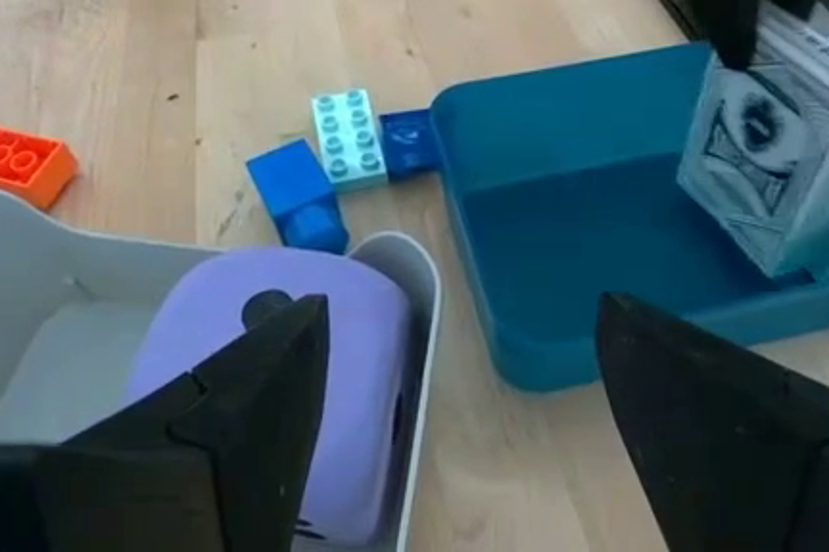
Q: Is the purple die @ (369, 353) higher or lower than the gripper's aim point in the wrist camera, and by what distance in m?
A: 0.047 metres down.
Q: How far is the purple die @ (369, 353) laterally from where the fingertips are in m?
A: About 0.020 metres left.
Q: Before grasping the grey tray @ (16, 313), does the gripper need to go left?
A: yes
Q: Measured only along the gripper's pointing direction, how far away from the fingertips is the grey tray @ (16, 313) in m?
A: 0.139 metres.
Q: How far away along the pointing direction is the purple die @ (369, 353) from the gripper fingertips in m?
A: It's 0.060 metres.
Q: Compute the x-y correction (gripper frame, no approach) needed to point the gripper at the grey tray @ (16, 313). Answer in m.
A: Go 0.178 metres left and 0.081 metres down.
